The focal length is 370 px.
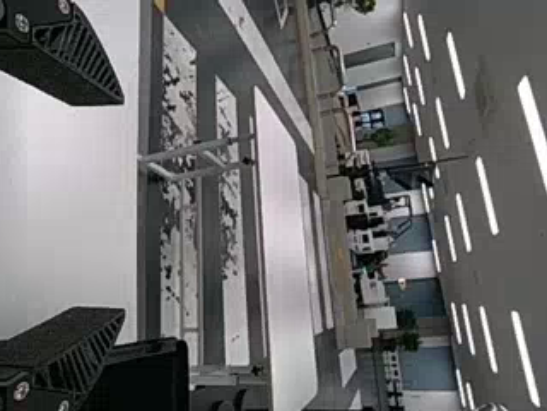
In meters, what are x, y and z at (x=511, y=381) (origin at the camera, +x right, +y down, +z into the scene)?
(3.726, 2.747, 5.926)

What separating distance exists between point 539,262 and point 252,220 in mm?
3378

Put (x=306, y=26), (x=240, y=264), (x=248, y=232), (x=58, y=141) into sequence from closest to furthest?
(x=58, y=141) → (x=240, y=264) → (x=248, y=232) → (x=306, y=26)

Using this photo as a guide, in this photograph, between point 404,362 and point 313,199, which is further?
point 404,362

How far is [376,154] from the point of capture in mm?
10620

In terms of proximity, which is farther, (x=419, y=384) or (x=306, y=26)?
(x=419, y=384)

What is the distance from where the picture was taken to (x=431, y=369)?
1032.6 cm

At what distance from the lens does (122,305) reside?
55.7 cm

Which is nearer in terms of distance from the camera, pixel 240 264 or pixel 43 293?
pixel 43 293

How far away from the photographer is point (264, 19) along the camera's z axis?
4.726 meters

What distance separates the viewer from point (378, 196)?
9.724m

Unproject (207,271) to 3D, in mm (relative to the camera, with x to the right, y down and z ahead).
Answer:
(-422, 421, 2363)

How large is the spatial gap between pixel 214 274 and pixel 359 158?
7304 mm

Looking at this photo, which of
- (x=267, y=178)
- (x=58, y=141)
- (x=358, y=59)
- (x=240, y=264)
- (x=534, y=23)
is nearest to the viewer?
(x=58, y=141)

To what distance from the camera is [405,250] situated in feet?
35.892

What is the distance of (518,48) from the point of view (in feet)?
13.210

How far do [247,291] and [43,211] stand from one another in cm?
259.5

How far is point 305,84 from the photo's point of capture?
6942mm

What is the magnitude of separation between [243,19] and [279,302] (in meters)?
3.502

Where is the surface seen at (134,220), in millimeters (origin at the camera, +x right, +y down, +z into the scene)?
(-235, 25, 615)

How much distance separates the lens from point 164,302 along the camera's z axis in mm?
1883

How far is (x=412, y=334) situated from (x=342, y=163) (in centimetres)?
578.5

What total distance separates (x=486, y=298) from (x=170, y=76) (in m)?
6.834
